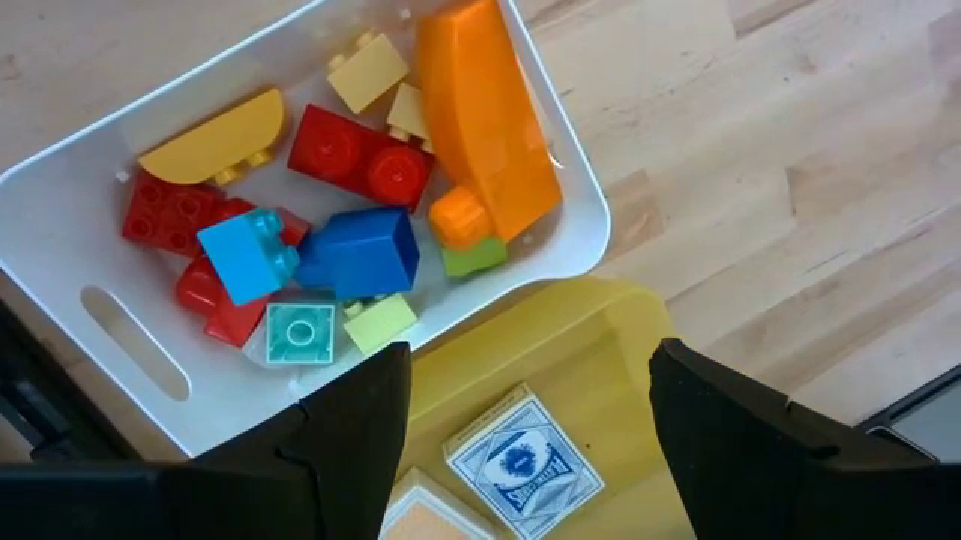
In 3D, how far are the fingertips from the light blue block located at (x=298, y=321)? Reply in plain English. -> I'd put it at 16.3 cm.
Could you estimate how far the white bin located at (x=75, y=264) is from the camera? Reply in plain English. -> I'd estimate 18.4 cm.
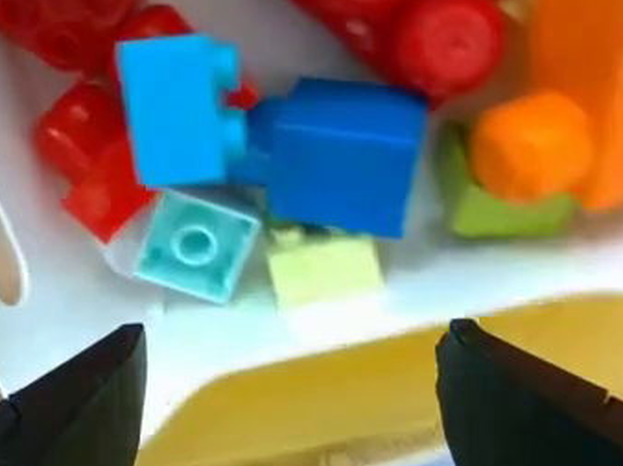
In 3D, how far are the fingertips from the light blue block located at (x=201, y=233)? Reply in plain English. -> I'd put it at 8.2 cm.
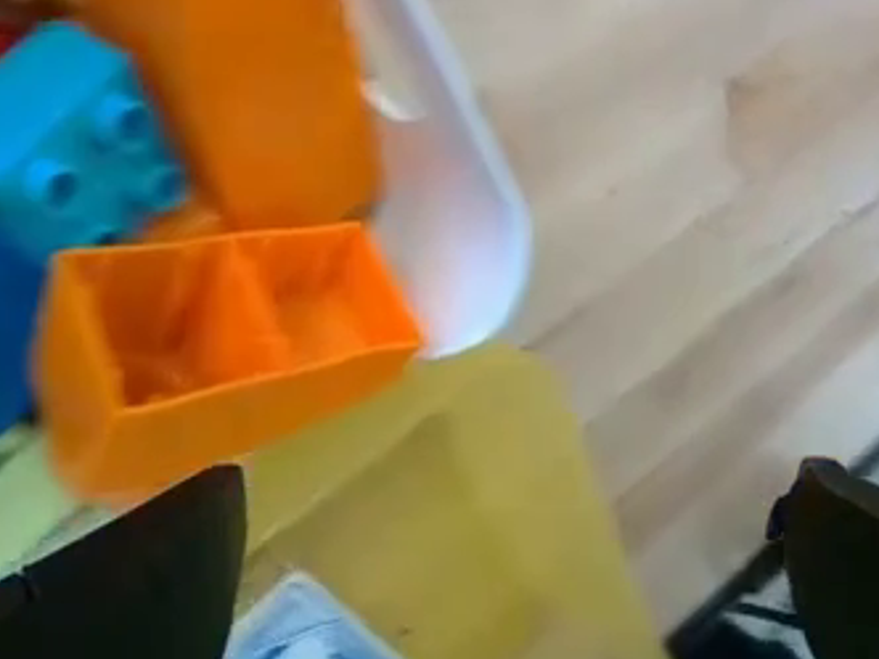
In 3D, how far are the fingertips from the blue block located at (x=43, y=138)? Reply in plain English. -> I'd put it at 9.3 cm.
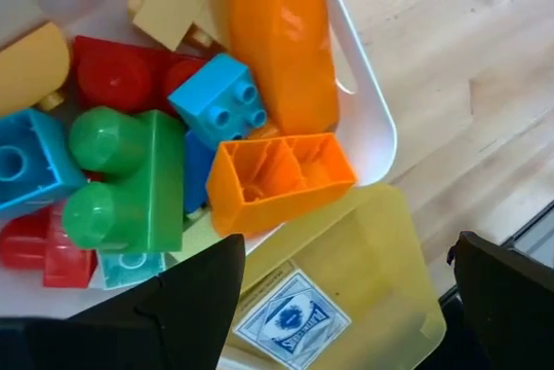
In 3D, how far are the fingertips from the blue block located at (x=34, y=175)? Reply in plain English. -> I'd put it at 12.0 cm.
